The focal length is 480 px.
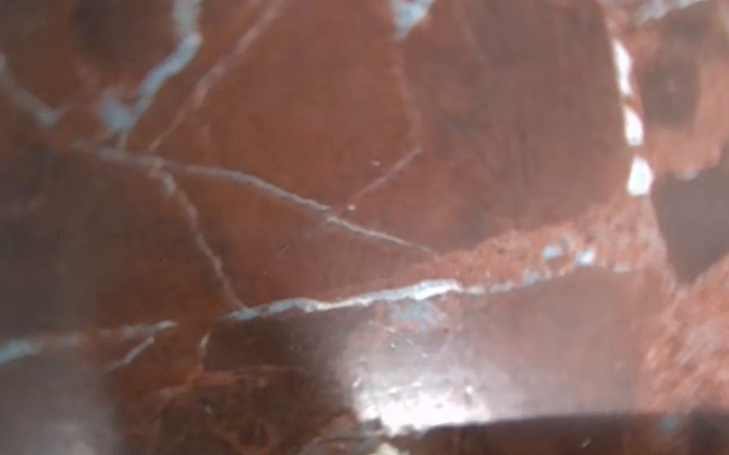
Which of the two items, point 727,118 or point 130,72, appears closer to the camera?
point 130,72

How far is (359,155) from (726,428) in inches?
4.57

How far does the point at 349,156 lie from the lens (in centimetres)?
8.2

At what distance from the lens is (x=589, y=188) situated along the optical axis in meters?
0.096

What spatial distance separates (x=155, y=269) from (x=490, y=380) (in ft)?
0.225

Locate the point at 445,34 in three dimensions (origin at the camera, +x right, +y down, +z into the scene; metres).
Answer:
(0.013, -0.029, 0.082)

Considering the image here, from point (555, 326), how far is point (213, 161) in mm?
74

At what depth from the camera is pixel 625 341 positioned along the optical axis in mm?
108

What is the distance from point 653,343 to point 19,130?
12.7 cm

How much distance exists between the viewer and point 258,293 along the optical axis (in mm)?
83

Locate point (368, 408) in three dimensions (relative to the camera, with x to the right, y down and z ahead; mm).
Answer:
(1, 34, 94)

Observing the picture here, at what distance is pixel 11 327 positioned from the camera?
7.3cm

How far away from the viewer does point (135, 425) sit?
82 millimetres

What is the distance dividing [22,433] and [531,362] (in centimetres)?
9.7

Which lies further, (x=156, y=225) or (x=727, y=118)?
(x=727, y=118)

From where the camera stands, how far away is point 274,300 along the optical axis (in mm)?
84

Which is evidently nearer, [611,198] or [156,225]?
[156,225]

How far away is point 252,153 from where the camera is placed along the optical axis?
0.077m

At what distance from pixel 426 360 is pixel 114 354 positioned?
5.7cm

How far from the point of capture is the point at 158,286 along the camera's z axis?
0.255ft

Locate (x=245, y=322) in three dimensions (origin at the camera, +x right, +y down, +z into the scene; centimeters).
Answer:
(-2.1, 1.6, 8.3)
